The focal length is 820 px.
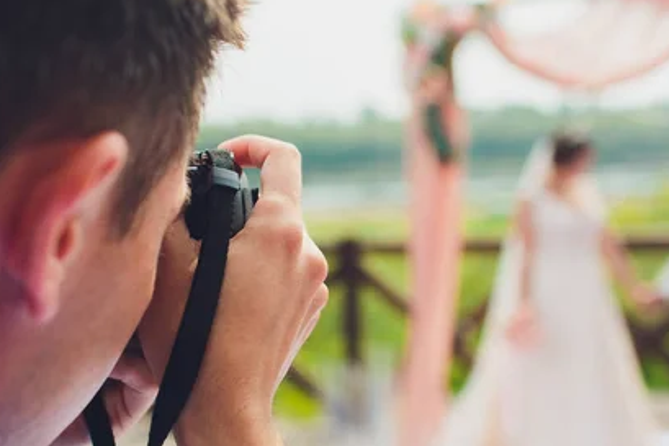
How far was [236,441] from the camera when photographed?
0.34m

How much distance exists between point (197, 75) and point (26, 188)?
0.08 metres

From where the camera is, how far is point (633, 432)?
288 centimetres

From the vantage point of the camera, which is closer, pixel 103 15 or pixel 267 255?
pixel 103 15

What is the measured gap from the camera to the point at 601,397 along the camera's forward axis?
9.49ft

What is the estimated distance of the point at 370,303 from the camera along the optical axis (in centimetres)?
468

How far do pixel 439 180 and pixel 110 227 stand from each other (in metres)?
2.91

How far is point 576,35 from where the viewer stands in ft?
11.0

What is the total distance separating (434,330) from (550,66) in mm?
1227

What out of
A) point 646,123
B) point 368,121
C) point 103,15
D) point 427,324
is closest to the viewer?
point 103,15

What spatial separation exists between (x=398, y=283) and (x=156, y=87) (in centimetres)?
400

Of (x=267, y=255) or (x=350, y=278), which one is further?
(x=350, y=278)

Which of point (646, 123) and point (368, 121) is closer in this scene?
point (368, 121)

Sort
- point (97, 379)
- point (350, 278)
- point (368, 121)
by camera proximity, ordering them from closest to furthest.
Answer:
point (97, 379)
point (368, 121)
point (350, 278)

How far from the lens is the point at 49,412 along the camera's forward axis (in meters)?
0.32

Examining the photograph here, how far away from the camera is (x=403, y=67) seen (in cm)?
304

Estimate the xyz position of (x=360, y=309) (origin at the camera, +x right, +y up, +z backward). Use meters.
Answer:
(0.13, -0.43, -4.07)

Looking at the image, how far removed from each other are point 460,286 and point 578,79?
4.95ft

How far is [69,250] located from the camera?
0.94ft

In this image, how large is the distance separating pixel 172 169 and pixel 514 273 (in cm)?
285

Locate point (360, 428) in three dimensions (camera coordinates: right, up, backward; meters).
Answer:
(0.09, -0.72, -2.88)

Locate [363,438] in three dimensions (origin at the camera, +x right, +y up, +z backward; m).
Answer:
(0.10, -0.76, -2.89)

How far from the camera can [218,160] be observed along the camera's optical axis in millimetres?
390
